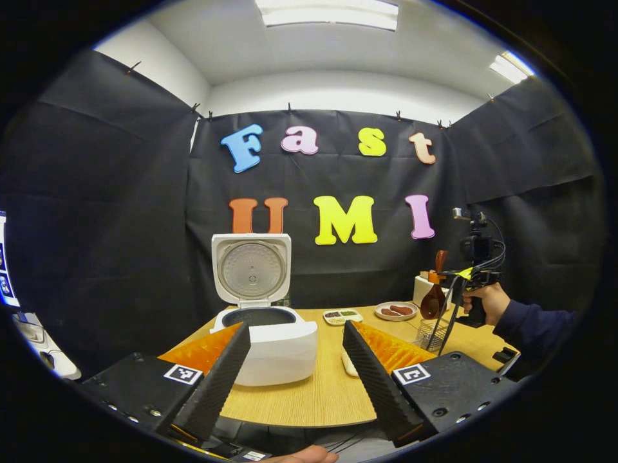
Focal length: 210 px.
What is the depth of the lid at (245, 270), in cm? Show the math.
Real span ≈ 21.8 cm
Edge pixels: (213, 270), (290, 270)
Apparent span = 290 - 213 = 77 px
Depth = focal length × real span / apparent span = 210 × 21.8 / 77 = 59.5 cm
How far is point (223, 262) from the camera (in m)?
0.518
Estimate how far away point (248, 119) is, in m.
1.048
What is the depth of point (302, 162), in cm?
104.8
